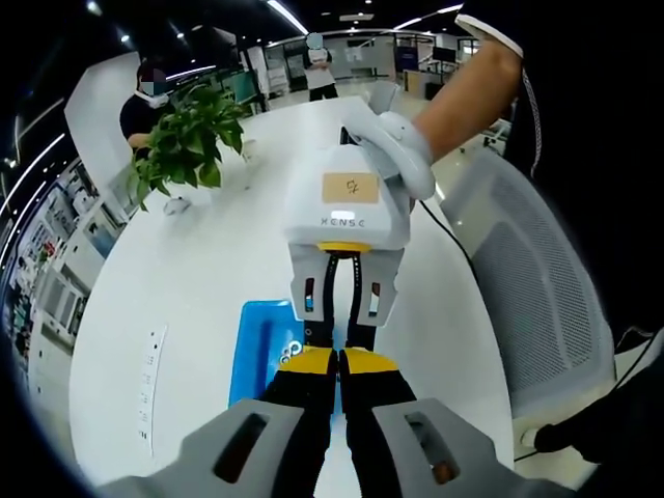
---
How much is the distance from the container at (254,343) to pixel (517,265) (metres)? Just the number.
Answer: 0.417
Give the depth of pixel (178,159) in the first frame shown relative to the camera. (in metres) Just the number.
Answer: 0.397
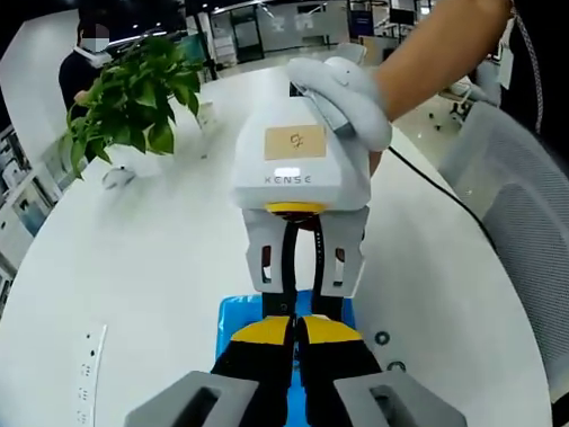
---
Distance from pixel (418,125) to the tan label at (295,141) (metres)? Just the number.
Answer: 2.522
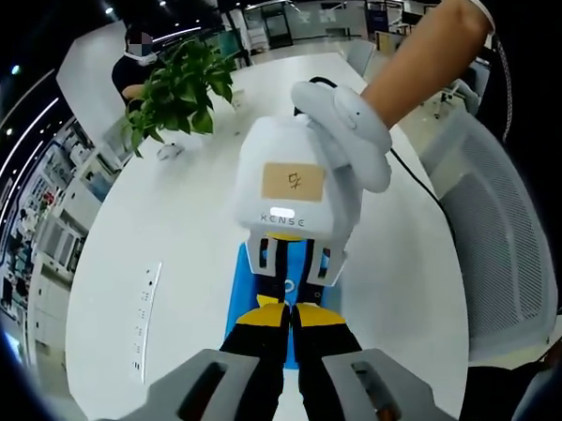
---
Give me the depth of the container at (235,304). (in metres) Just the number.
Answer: 0.239
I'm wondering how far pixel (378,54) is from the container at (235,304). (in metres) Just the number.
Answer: 5.481
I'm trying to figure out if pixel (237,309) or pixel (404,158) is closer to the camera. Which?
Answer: pixel (237,309)
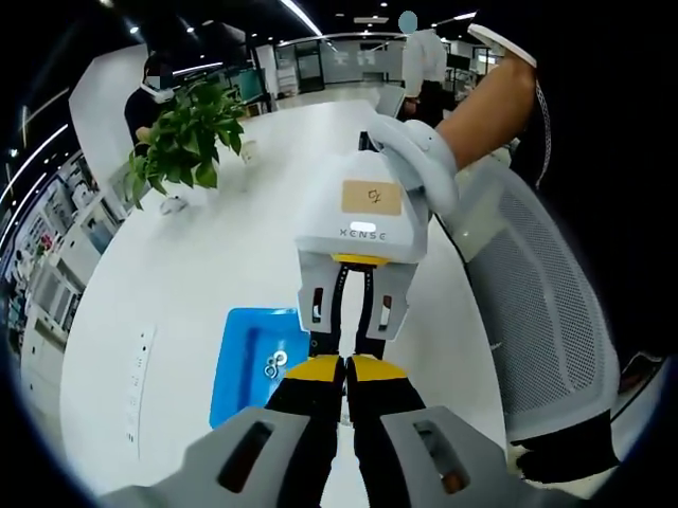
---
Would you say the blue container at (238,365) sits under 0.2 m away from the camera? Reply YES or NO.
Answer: NO
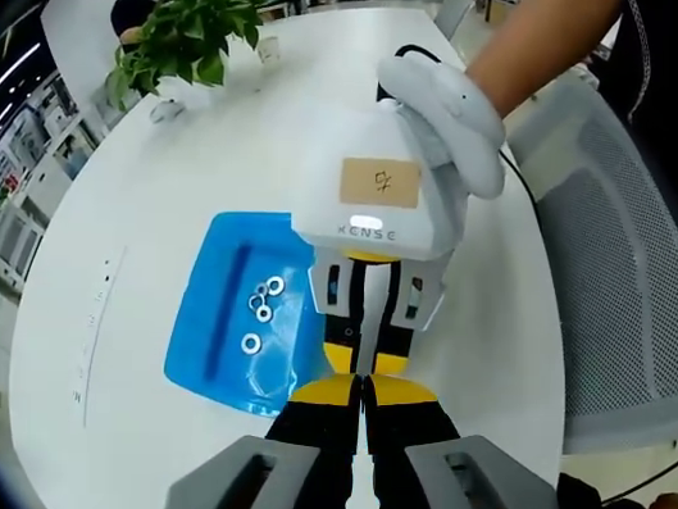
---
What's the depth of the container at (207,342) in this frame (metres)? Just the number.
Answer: 0.231
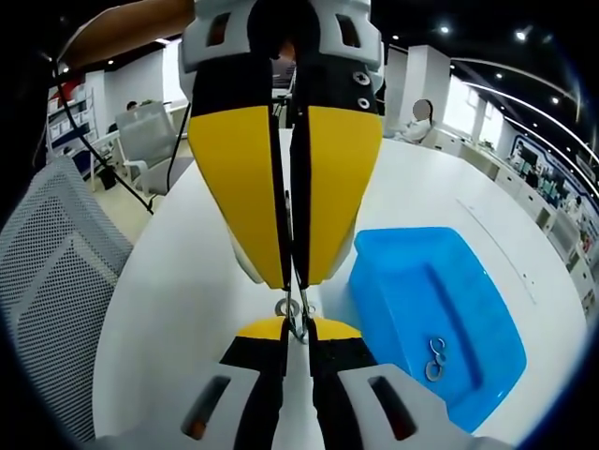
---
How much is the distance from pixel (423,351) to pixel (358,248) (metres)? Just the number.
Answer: 0.105
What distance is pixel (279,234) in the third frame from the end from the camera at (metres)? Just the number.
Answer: 0.436
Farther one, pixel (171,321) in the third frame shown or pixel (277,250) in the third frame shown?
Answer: pixel (171,321) in the third frame shown
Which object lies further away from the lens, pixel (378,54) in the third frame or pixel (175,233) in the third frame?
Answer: pixel (378,54) in the third frame
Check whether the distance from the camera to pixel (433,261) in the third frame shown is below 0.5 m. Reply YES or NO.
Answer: YES
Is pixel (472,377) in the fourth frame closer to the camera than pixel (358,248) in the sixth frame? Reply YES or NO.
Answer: NO
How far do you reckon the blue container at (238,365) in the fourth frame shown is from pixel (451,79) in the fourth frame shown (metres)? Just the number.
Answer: 5.503
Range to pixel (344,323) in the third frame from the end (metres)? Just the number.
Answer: 0.303
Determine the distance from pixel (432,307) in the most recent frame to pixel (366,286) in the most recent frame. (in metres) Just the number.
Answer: 0.087
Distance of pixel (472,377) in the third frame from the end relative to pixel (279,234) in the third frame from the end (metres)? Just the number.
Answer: 0.418
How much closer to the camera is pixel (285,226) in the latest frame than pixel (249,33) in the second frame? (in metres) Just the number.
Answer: 4.782
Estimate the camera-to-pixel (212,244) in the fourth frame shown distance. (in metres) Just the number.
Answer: 0.439
